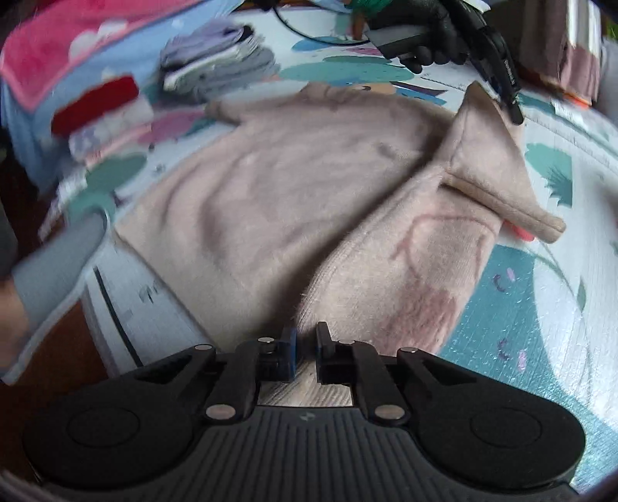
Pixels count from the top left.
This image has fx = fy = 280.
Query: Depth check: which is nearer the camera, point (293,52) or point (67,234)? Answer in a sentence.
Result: Between point (293,52) and point (67,234), the one closer to the camera is point (67,234).
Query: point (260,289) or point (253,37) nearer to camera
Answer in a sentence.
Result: Depth-wise, of point (260,289) and point (253,37), the nearer is point (260,289).
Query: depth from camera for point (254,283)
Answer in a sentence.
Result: The range from the camera to point (254,283) is 8.8 inches.
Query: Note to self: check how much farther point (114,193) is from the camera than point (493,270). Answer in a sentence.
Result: Along the optical axis, point (114,193) lies beyond point (493,270) by 5.9 inches.
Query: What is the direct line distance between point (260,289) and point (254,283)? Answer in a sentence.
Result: In the real scene, point (260,289) and point (254,283) are separated by 0.3 inches, point to point.
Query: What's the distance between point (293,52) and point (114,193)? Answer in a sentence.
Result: The estimated distance from point (114,193) to point (293,52) is 32.3 inches.
